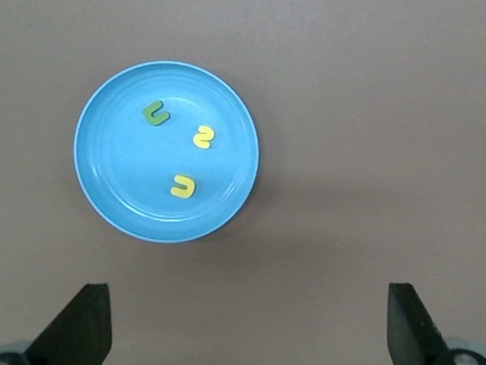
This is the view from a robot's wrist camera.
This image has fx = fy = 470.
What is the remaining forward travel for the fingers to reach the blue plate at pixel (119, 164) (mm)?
~359 millimetres
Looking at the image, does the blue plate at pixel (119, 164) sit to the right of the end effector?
No
